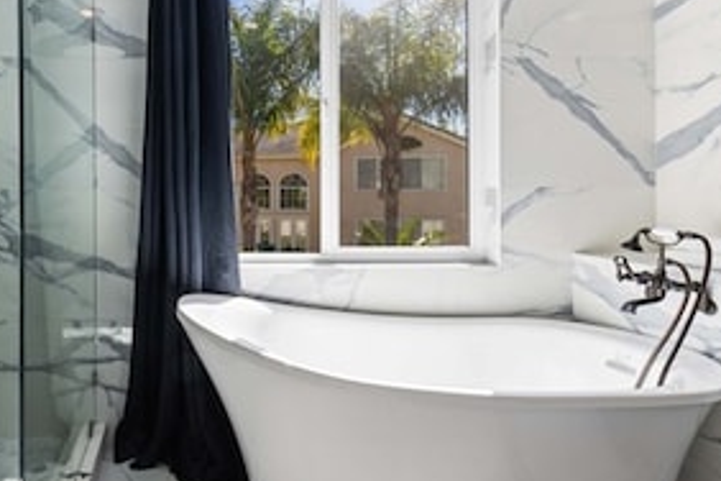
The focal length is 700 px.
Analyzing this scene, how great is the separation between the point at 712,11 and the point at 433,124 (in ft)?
3.21

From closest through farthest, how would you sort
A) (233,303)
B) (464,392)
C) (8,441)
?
(8,441), (464,392), (233,303)

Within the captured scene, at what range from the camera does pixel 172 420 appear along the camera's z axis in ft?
7.90

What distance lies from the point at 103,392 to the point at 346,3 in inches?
71.1

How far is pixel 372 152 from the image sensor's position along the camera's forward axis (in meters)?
2.90

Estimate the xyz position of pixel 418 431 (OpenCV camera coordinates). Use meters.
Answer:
(0.11, 0.44, 1.75)

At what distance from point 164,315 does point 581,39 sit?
1.90 m

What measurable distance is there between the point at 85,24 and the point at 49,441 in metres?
1.43

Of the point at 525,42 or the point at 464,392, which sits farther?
the point at 525,42

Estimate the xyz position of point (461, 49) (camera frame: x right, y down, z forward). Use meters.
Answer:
(0.38, -0.78, 2.99)

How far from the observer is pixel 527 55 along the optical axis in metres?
2.89

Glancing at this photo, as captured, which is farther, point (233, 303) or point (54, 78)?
point (233, 303)

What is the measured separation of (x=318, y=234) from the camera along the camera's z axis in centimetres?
287

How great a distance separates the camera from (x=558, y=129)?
9.65ft

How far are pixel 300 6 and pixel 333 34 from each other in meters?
0.18

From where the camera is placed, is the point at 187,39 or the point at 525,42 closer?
the point at 187,39

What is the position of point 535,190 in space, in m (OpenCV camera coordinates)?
(0.63, -0.20, 2.93)

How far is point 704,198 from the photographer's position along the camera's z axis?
282 centimetres

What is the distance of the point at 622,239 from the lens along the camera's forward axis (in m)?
3.02

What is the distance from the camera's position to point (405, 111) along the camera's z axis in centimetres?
293

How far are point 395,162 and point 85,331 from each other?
1.40m

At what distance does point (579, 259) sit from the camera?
115 inches

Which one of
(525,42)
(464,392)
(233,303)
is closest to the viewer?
(464,392)
